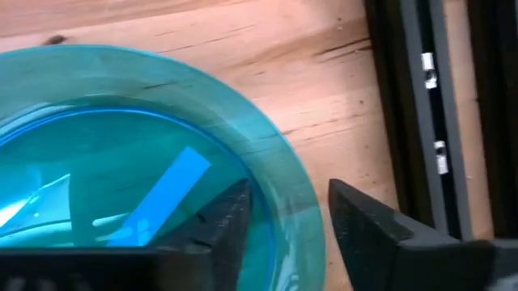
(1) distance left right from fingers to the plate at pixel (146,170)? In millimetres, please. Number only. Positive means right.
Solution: -56
